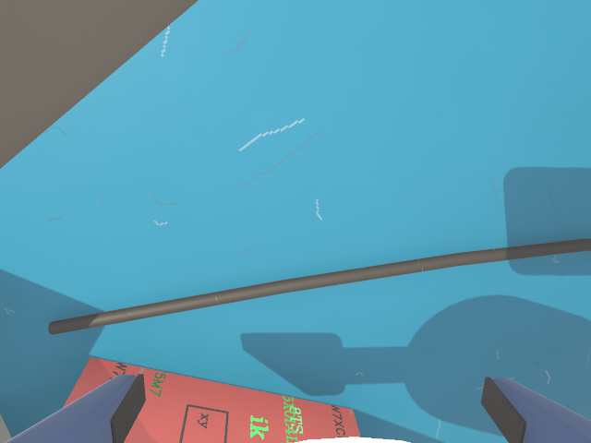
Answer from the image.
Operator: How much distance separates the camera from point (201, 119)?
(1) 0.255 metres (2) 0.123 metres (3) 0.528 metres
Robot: 2
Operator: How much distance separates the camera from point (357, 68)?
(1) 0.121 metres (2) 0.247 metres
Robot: 1
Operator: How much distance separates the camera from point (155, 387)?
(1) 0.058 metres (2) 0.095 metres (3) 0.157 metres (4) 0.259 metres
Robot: 3
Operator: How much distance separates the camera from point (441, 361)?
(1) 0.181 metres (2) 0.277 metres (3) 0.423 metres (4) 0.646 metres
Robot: 1
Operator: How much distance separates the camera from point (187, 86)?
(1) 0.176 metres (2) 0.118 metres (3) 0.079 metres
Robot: 2
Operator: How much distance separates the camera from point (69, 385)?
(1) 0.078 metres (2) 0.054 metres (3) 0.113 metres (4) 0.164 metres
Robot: 4
